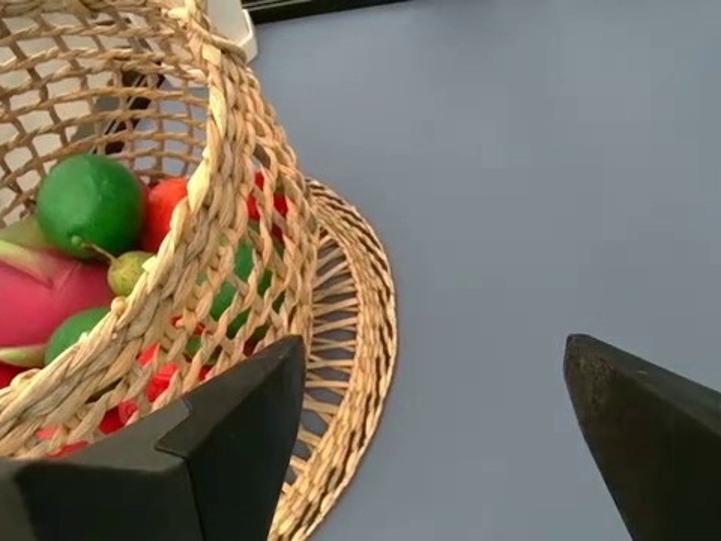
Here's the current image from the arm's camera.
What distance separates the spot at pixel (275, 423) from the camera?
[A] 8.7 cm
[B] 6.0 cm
A
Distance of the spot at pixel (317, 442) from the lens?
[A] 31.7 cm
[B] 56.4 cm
A
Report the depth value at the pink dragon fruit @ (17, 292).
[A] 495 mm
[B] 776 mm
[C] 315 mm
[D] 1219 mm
C
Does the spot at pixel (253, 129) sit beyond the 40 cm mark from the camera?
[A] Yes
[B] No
B
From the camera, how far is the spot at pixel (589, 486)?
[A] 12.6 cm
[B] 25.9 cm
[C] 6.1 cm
B
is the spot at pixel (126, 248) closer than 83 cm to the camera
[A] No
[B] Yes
B
